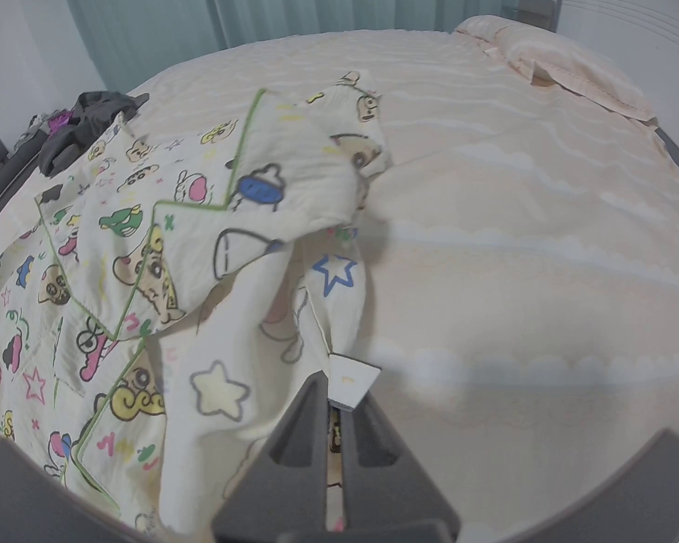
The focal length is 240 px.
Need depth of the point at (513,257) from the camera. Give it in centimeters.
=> 12.2
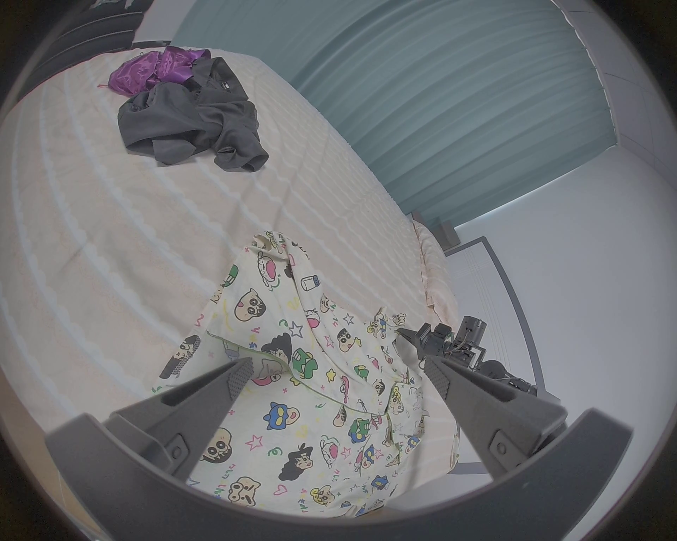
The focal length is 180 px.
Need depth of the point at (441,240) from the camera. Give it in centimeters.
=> 143.1
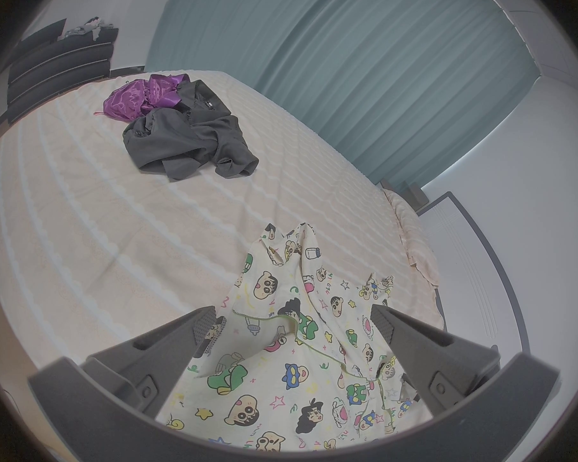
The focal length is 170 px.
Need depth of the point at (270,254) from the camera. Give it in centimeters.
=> 31.2
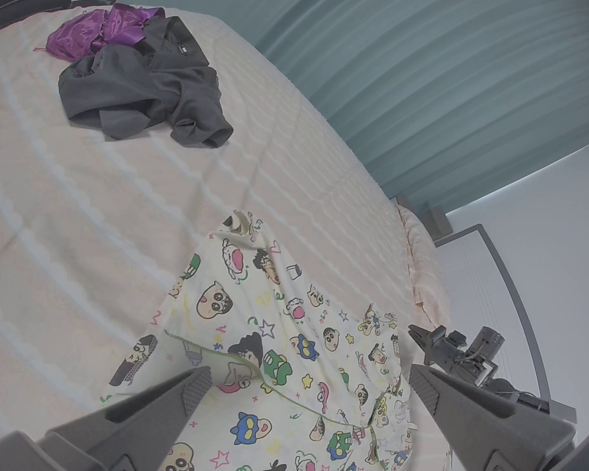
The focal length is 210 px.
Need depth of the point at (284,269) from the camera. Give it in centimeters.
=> 33.2
